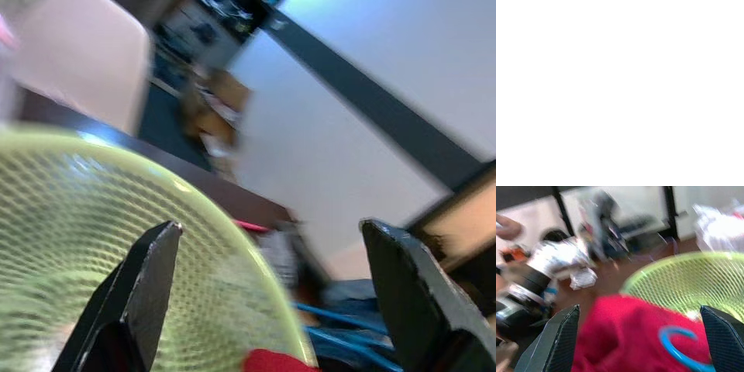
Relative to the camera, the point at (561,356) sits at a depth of 3.1 inches.
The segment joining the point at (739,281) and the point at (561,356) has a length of 18.1 inches.
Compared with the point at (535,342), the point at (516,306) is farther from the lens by 10.0 inches.
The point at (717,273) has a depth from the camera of 18.8 inches.
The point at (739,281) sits 17.3 inches from the camera.
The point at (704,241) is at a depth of 24.2 inches.
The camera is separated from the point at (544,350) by 2.9 inches.
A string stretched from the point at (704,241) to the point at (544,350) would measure 24.7 inches.
